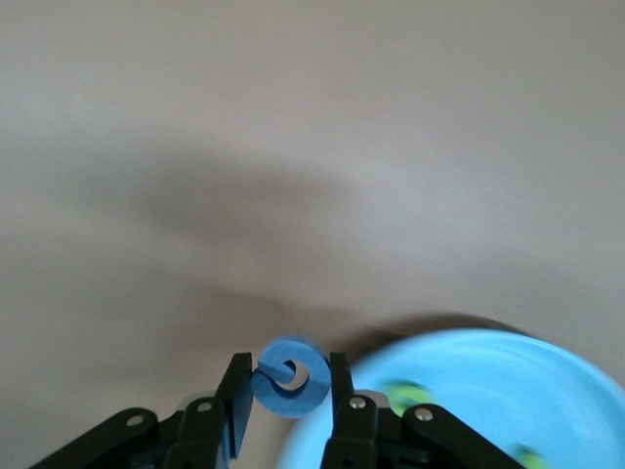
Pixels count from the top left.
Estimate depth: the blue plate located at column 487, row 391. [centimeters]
The camera is 20.4 centimeters from the blue plate located at column 487, row 391.
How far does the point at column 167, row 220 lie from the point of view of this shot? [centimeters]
Its depth is about 20.2 centimeters.
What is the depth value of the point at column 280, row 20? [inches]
Approximately 7.6 inches.
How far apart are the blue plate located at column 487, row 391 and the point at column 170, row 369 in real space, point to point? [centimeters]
Somewhere around 17.5 centimeters.
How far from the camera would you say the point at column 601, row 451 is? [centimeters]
20.1 centimeters from the camera.
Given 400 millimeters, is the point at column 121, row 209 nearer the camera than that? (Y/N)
Y
